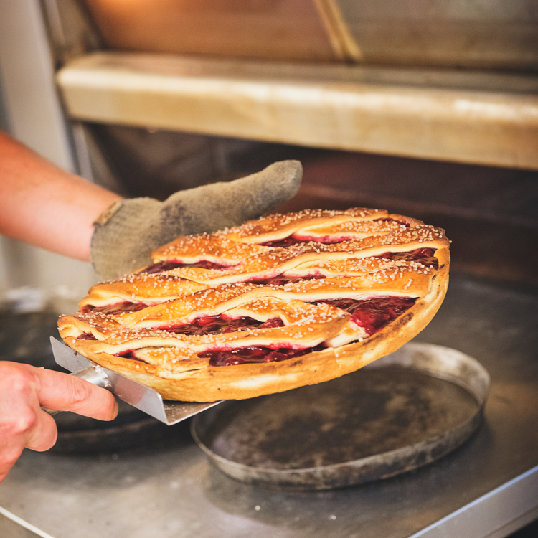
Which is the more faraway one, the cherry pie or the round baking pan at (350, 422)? the round baking pan
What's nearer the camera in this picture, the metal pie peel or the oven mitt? the metal pie peel
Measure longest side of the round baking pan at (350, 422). roughly 243 mm
